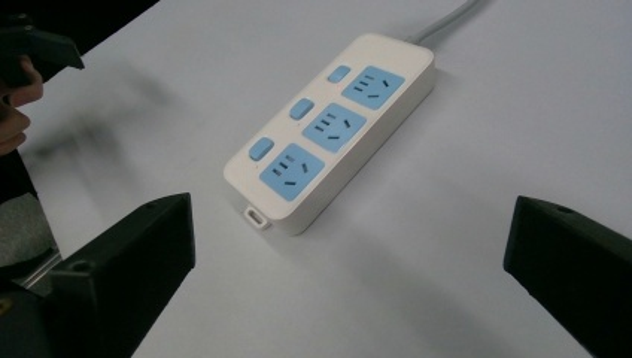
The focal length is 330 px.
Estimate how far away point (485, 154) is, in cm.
21.1
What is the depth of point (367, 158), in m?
0.231
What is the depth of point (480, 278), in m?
0.175
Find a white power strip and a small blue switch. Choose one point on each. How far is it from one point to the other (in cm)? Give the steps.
White power strip: pixel (301, 158), depth ≈ 21.5 cm
Small blue switch: pixel (264, 145), depth ≈ 22.9 cm
Offset in the image plane ≈ 2.9 cm
Depth offset = 22.9 - 21.5 = 1.4 cm
Total distance = sqrt(offset in the image plane^2 + depth offset^2) = sqrt(2.9^2 + 1.4^2) = 3.2 cm
